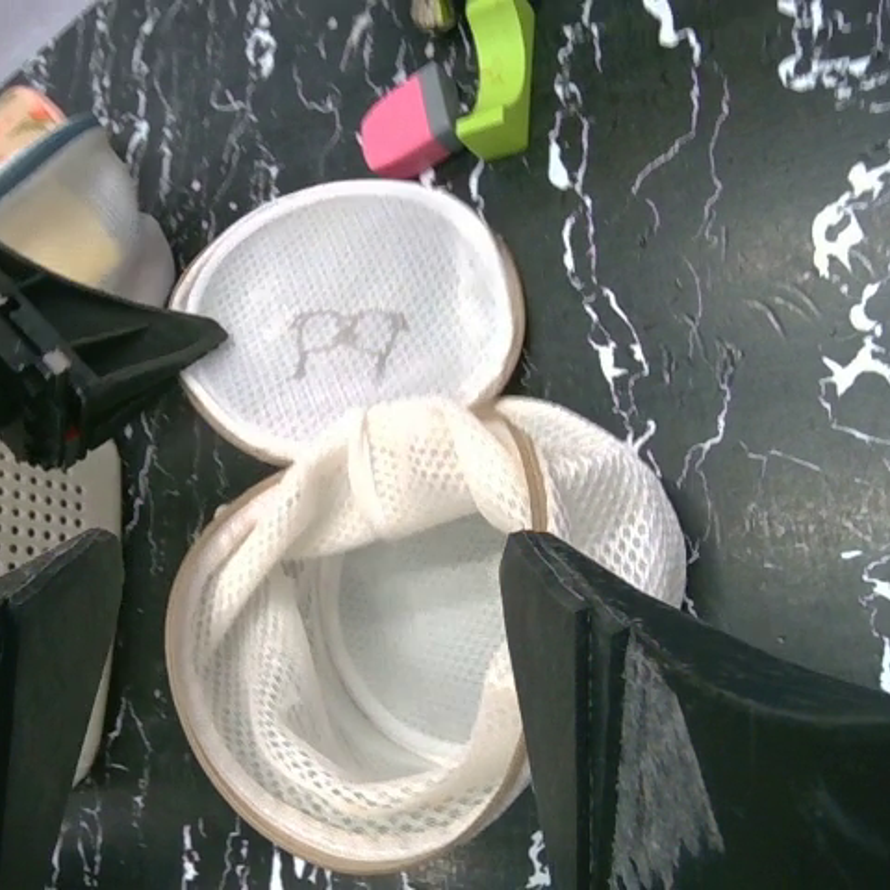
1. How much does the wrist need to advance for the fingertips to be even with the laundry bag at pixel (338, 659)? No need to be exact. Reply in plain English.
Still 6 centimetres.
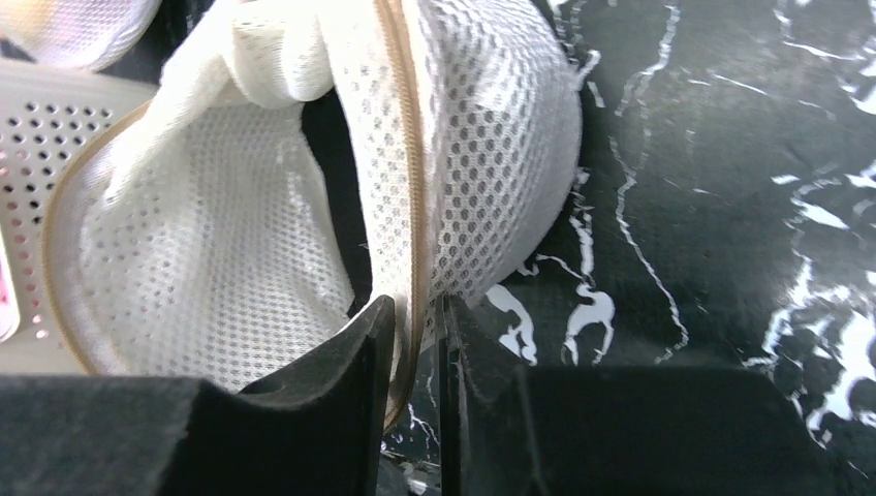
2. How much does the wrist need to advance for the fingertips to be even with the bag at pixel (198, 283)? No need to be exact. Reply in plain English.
Still 3 centimetres.
